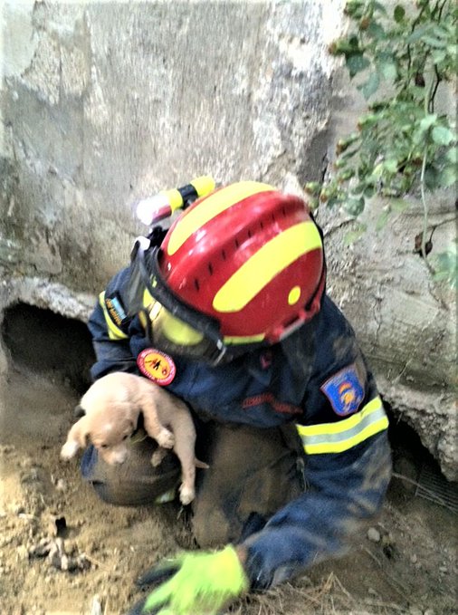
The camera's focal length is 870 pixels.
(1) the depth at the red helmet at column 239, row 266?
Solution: 3.8 ft
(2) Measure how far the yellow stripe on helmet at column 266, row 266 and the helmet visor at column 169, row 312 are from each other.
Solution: 0.5 ft
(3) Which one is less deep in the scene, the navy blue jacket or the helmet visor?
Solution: the helmet visor
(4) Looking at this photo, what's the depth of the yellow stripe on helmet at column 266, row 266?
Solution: 3.8 ft
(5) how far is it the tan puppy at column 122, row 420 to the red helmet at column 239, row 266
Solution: 1.2 ft
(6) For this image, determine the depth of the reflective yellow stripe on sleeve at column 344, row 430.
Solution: 4.4 ft
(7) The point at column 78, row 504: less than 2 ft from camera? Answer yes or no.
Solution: no
